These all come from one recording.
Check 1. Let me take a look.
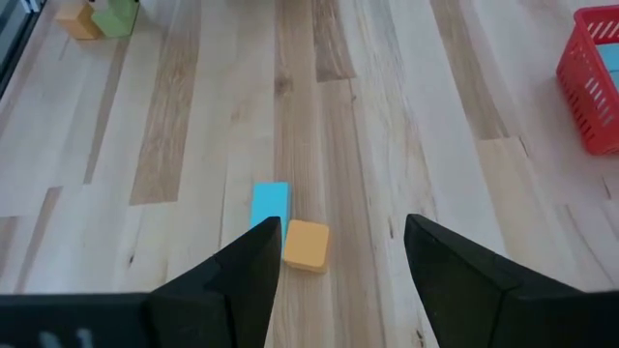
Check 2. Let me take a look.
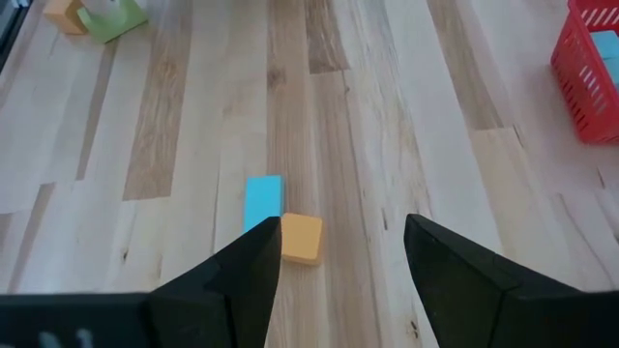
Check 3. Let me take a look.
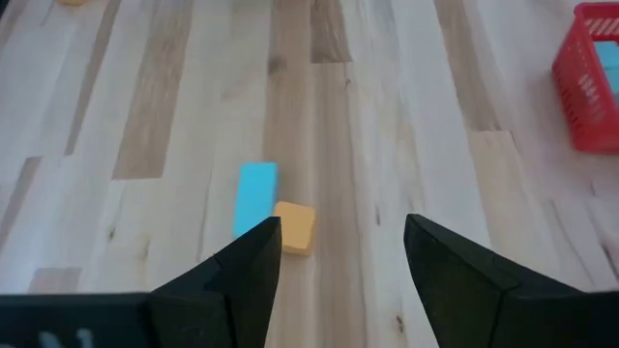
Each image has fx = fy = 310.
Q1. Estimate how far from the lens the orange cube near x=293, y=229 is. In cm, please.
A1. 21.2 cm

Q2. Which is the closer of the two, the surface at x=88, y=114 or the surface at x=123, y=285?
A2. The surface at x=123, y=285

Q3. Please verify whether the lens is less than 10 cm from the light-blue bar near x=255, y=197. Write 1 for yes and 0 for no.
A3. 0

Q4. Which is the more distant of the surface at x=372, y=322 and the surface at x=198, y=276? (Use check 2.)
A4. The surface at x=372, y=322

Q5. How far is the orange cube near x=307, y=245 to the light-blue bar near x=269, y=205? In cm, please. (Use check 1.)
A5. 5.0 cm

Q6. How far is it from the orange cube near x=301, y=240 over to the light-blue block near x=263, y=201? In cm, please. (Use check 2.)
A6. 5.0 cm

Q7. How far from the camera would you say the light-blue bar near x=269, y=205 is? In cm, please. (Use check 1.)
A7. 24.7 cm

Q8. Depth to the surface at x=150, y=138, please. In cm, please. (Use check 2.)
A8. 30.1 cm

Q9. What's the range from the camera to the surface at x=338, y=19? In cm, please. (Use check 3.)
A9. 32.6 cm

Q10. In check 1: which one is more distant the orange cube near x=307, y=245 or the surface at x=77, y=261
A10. The surface at x=77, y=261

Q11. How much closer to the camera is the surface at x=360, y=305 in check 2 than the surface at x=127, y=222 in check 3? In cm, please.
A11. 3.3 cm

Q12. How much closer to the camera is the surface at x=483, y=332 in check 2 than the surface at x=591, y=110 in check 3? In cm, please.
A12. 16.3 cm

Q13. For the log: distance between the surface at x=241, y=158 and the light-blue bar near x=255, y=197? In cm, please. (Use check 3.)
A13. 4.8 cm

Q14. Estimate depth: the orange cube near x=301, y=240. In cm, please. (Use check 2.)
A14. 21.4 cm

